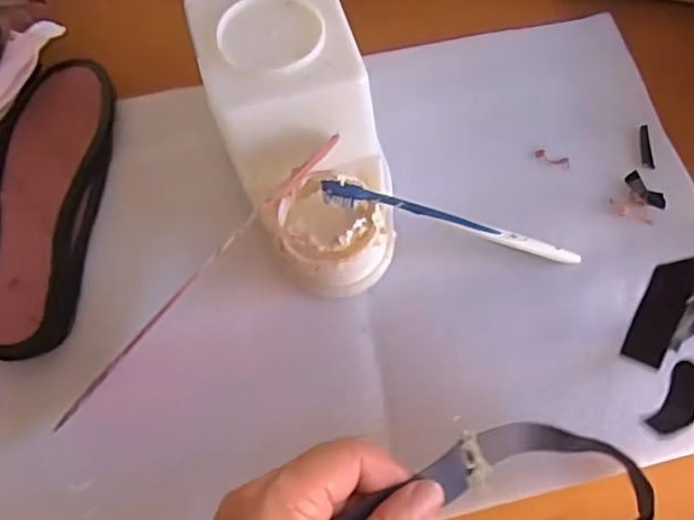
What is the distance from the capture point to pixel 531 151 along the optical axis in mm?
493

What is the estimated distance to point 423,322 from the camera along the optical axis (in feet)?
1.448

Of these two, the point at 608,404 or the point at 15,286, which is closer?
the point at 608,404

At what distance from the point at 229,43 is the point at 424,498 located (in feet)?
0.972

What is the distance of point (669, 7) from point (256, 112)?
381 millimetres

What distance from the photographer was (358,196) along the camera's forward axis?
0.435 meters

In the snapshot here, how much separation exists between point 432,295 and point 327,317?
2.89 inches

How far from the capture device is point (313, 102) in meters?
0.416

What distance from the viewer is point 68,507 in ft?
1.352

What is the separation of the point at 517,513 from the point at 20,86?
1.620ft

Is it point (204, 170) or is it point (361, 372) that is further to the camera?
point (204, 170)

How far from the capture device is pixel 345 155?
43.7cm

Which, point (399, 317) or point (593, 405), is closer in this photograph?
point (593, 405)

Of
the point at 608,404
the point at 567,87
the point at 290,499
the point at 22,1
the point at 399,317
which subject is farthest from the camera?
the point at 22,1

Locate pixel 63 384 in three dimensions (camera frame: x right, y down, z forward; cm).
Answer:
(-17.8, 8.1, 44.8)

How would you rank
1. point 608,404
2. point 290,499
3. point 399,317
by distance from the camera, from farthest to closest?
point 399,317 → point 608,404 → point 290,499

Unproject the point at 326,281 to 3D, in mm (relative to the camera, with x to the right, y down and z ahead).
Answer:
(-11, 15, 436)

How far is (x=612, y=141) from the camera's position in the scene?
482mm

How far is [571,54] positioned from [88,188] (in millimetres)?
393

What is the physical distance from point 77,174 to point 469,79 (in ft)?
1.007

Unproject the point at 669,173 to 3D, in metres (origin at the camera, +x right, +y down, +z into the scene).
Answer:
(0.248, -0.067, 0.466)

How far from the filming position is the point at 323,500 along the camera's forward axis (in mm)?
268

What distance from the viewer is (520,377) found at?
0.417 m
